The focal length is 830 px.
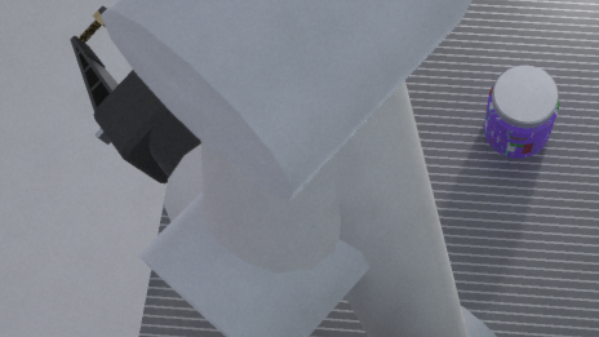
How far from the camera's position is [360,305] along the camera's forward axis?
0.58 m

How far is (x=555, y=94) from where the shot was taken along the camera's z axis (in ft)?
3.17

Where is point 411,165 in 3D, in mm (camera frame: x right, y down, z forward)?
(61, -2, 453)

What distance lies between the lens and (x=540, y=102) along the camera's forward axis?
964 millimetres

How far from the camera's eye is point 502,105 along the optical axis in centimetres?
96.9

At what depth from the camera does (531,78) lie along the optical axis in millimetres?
978

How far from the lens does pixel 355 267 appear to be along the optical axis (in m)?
0.50

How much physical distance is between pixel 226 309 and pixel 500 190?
2.100 ft

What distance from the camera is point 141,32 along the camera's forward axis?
0.33 meters

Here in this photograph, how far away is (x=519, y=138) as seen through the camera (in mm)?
987

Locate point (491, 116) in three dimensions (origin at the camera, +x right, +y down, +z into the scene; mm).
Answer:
(231, -63, 995)

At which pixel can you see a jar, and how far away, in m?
(520, 111), 0.963 m
